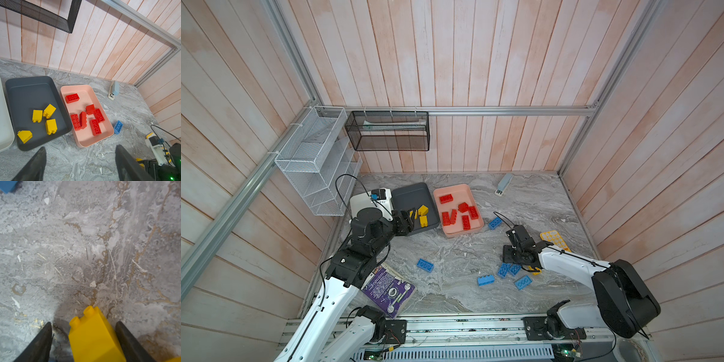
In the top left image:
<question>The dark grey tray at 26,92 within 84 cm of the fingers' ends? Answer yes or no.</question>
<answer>Yes</answer>
